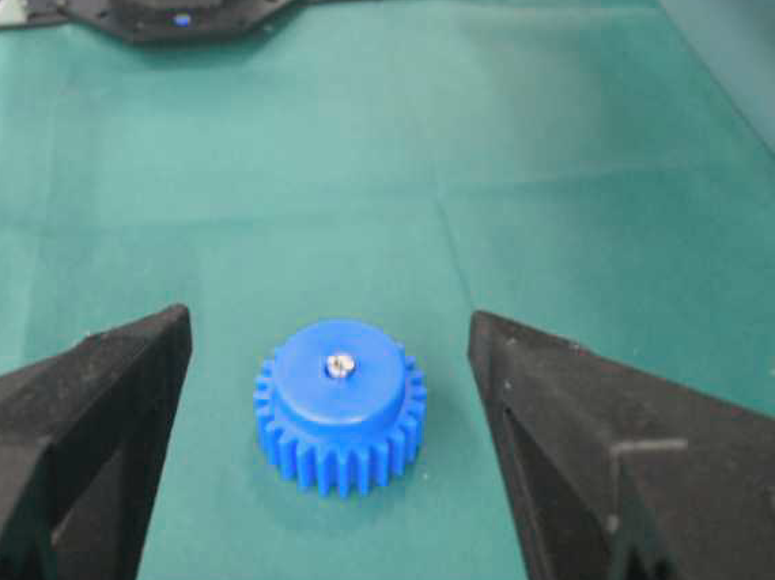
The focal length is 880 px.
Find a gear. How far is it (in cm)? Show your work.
Position in the image: (341, 393)
Endpoints: (340, 321), (340, 495)
Apparent span = 495 - 321 = 174 px
True span ~ 8.0 cm
Distance = focal length * true span / apparent span = 880 * 8.0 / 174 = 40.5 cm
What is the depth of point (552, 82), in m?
0.620
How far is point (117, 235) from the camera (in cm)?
52.1
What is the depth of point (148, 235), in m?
0.521
